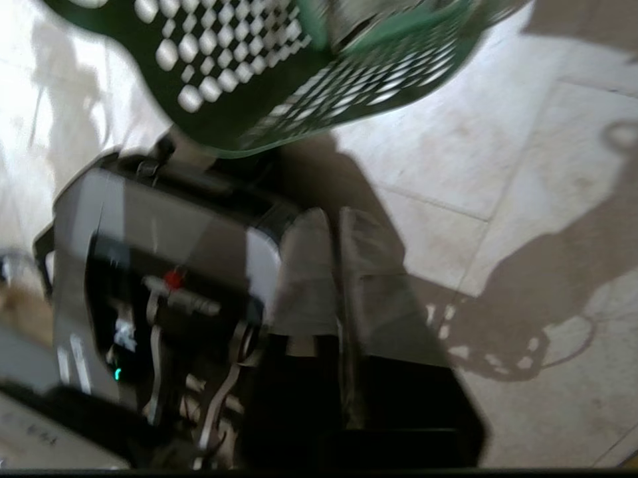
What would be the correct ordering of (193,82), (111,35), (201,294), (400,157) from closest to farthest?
(111,35) → (193,82) → (201,294) → (400,157)

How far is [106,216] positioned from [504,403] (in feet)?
2.32

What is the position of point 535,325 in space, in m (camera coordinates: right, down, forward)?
(0.325, 0.130, 0.656)

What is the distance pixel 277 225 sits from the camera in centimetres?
47.0

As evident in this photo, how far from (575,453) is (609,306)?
32.3cm

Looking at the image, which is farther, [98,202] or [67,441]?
[98,202]

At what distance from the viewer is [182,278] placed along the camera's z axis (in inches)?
20.43

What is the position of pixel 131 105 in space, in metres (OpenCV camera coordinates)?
(-0.327, -0.233, 0.722)

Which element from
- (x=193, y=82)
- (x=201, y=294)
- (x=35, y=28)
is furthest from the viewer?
(x=35, y=28)

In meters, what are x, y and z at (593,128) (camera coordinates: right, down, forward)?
(0.315, -0.128, 0.503)

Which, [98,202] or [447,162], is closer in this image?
[98,202]

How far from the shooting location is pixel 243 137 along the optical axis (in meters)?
0.37

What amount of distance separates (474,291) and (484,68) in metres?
0.32

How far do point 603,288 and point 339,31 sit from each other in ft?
1.59

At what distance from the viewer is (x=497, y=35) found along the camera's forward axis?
1.626 ft

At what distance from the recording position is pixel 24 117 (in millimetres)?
830

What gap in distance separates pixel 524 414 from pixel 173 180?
698 mm

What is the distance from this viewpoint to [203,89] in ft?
1.24

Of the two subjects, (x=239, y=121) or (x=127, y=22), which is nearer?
(x=127, y=22)

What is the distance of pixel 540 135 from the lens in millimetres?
526

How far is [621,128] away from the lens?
0.49 m

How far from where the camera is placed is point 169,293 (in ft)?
1.78

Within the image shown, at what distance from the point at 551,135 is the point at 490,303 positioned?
0.870ft
